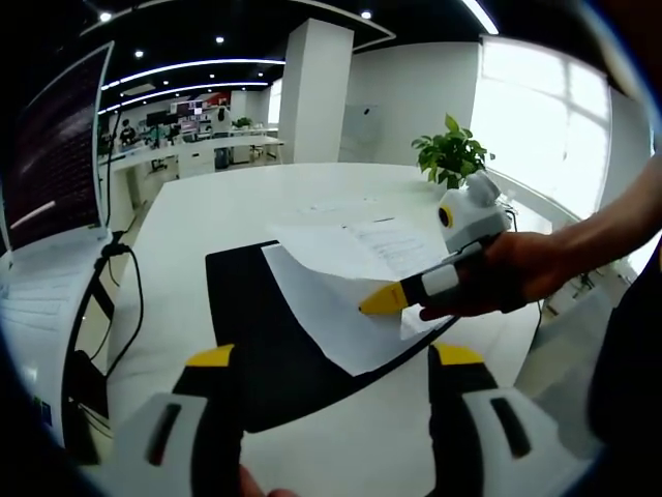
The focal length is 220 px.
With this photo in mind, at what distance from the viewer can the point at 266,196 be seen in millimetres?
648

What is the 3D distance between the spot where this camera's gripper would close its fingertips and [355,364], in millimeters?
134

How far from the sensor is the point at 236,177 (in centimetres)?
81.5

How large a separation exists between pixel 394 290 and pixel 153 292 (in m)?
0.363

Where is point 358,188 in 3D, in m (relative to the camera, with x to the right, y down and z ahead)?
(0.091, -0.224, 0.797)

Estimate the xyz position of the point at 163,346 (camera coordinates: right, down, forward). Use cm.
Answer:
(-21.9, 12.6, 19.6)

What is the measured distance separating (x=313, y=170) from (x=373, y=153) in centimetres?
257.1

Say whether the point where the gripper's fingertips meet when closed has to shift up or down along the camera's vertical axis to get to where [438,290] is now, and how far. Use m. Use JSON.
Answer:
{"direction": "up", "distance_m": 0.021}

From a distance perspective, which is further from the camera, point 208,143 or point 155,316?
point 208,143

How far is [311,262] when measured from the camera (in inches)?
14.88

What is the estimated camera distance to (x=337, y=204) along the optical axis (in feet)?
2.079

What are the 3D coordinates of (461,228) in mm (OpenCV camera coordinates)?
(129, -20, 193)

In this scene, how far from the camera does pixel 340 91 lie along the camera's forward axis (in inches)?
97.68

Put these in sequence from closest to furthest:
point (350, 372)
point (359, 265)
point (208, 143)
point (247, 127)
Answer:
point (350, 372) < point (359, 265) < point (208, 143) < point (247, 127)

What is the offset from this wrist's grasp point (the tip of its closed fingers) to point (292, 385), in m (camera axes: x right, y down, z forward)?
(-0.048, 0.088, 0.082)

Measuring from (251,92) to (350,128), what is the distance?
500.1 centimetres

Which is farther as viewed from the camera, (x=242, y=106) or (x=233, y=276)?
(x=242, y=106)

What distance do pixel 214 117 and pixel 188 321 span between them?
459.4 centimetres

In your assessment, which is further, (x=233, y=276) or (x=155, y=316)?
(x=233, y=276)

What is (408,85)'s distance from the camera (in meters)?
2.324

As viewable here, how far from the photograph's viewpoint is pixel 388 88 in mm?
2591

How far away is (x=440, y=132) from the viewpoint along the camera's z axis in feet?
7.295

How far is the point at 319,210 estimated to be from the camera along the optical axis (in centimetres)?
58.5

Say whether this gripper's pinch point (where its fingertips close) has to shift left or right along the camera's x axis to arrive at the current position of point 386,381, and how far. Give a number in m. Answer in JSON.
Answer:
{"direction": "right", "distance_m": 0.056}

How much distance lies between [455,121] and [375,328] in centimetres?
102.8

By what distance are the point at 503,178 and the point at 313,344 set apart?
102.39 inches

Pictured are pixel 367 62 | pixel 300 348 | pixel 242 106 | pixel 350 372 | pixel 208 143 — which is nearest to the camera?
pixel 350 372
